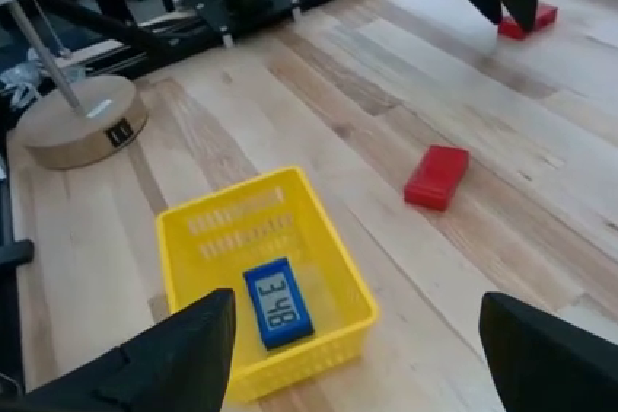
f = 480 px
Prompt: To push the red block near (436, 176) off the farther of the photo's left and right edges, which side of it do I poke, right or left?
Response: Right

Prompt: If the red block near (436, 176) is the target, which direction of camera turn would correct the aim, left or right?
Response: Right

